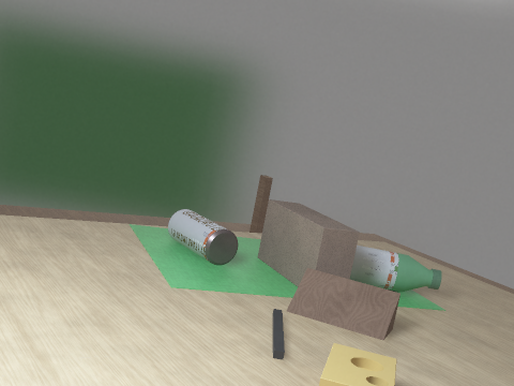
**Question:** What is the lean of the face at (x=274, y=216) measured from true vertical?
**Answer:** 0 degrees.

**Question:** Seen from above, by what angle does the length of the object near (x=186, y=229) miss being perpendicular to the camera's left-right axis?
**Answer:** 33 degrees.

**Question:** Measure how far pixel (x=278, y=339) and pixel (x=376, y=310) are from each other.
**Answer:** 168 millimetres.

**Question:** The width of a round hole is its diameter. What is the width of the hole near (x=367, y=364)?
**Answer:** 30 millimetres.

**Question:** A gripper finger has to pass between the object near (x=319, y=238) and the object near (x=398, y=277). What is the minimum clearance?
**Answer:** 9 millimetres.

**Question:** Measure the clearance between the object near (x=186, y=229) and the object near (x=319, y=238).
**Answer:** 62 millimetres.

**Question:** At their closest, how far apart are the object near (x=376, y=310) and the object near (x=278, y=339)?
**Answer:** 27 millimetres.

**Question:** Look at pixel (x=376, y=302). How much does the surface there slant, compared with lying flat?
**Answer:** 40 degrees.

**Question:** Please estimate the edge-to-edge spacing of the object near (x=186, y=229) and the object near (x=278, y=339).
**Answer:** 195 millimetres.

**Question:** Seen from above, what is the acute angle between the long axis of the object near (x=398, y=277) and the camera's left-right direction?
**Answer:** 2 degrees.

